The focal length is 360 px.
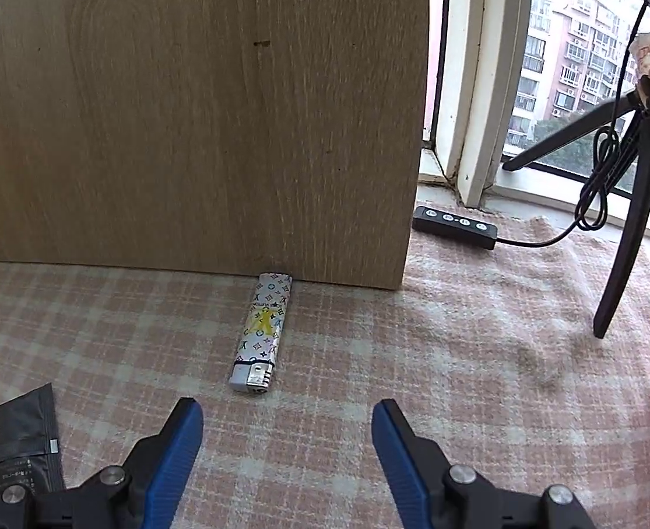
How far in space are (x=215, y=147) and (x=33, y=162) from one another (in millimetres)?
160

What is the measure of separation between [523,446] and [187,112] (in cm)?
26.6

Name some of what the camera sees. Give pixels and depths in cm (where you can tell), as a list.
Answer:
- patterned white lighter (259, 340): 19.8 cm
- upright wooden board (168, 96): 17.6 cm
- cable remote (453, 222)
- black tripod (645, 175)

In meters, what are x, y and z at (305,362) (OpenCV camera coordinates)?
(-0.011, 0.056, 0.199)

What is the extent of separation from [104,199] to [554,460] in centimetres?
33.6

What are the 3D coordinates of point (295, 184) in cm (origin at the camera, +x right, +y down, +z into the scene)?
(-1.6, -4.6, 20.1)

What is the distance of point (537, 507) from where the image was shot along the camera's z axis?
62 millimetres

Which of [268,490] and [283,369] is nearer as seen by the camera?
[268,490]

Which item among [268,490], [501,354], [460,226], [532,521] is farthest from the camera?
[460,226]

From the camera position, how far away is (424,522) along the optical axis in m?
0.062

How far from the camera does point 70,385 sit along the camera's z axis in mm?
181

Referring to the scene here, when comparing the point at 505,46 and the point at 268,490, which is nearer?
the point at 268,490

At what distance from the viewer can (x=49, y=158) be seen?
199 mm

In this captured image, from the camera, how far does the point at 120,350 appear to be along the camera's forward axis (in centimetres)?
20.2

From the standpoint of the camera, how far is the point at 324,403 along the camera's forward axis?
182 millimetres

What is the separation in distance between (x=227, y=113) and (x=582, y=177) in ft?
1.183

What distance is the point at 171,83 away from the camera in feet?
0.561

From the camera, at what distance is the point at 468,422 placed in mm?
172
